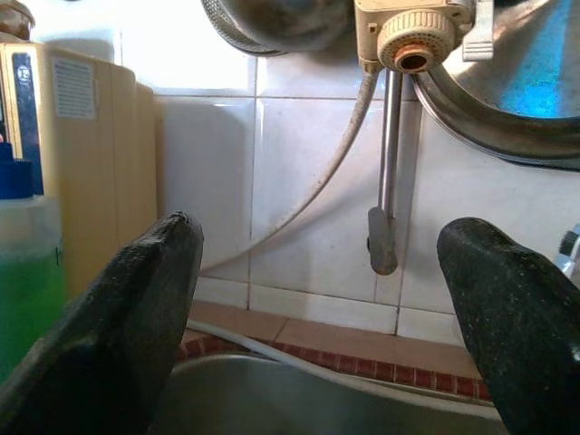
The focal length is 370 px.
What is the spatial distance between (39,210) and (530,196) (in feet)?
1.441

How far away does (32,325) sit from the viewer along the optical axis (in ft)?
0.823

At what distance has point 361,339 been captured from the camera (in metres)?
0.427

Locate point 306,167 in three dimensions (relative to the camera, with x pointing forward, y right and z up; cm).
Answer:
(43.4, 1.9, 5.4)

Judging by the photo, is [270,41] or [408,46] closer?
[408,46]

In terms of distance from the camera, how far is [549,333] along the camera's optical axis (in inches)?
2.38

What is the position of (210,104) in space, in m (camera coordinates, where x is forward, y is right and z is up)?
(0.455, -0.099, 0.134)

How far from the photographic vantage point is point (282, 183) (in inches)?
17.48

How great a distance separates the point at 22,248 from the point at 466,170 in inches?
15.71

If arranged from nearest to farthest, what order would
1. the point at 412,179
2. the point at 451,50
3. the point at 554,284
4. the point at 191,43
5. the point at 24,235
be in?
1. the point at 554,284
2. the point at 451,50
3. the point at 24,235
4. the point at 412,179
5. the point at 191,43

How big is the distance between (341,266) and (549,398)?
1.259 feet

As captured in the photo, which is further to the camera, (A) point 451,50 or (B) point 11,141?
(B) point 11,141

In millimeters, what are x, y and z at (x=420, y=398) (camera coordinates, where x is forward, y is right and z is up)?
(340, 122, -173)

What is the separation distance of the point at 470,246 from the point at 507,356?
2.5 centimetres

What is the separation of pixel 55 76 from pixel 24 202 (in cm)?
11.6

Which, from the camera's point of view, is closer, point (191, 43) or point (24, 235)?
point (24, 235)

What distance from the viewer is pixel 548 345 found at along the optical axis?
6.0cm

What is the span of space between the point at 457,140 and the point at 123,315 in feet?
1.302

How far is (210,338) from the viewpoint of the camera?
410mm

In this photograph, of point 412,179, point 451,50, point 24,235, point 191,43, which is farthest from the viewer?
point 191,43

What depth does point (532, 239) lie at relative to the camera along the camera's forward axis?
38.4 centimetres

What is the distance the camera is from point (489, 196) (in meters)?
0.388

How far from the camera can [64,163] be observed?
30.8 centimetres
